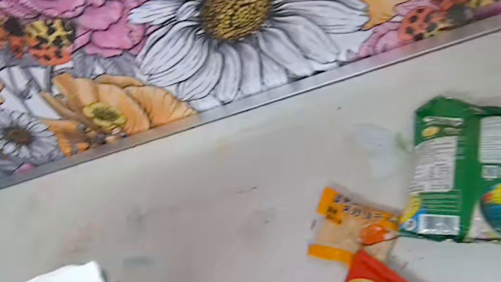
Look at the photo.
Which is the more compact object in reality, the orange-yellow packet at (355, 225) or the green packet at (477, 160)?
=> orange-yellow packet
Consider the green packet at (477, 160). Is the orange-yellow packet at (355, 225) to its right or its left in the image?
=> left
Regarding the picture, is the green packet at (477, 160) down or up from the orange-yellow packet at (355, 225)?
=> up
